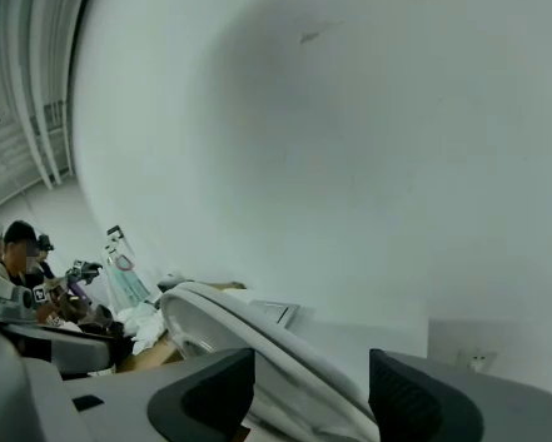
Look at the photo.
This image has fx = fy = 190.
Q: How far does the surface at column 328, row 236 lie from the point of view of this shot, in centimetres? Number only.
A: 30.7
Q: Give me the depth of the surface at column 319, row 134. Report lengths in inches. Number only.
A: 10.1
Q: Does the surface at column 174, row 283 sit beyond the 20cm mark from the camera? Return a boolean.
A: True
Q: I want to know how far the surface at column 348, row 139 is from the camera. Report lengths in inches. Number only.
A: 9.3
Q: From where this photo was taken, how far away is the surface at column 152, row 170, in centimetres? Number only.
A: 60.7
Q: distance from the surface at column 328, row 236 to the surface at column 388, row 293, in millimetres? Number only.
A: 148
